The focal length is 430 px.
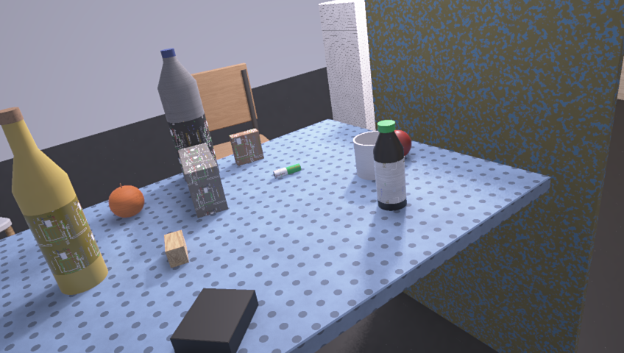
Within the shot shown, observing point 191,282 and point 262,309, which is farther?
point 191,282

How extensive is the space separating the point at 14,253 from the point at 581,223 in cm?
124.5

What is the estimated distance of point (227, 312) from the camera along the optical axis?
55.9 cm

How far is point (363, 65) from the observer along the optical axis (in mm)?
2167

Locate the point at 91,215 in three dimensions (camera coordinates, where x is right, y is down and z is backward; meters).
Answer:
(-0.495, 0.087, -0.958)

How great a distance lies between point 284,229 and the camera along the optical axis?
782 mm

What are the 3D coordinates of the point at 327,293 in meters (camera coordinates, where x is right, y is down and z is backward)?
(0.023, 0.166, -0.607)

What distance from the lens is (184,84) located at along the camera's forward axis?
3.104 feet

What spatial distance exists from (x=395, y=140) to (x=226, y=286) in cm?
37.2

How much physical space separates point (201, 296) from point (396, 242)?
31.4 centimetres

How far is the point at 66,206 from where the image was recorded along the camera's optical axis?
650 mm

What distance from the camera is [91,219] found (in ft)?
3.07

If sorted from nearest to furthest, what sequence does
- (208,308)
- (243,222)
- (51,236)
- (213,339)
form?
(213,339) → (208,308) → (51,236) → (243,222)

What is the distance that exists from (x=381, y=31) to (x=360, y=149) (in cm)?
58.2

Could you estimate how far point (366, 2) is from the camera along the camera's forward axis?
1.32m

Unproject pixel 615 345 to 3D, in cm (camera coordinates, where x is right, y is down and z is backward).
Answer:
(96.8, 53.8, -135.8)

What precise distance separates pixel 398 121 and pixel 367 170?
0.54m

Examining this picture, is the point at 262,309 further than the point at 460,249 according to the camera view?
No

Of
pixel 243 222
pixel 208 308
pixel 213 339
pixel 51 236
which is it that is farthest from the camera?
pixel 243 222

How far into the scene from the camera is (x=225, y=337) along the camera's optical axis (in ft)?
1.70

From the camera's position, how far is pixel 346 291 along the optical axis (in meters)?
0.60

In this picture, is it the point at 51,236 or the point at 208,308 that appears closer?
the point at 208,308

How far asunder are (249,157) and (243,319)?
1.968 ft
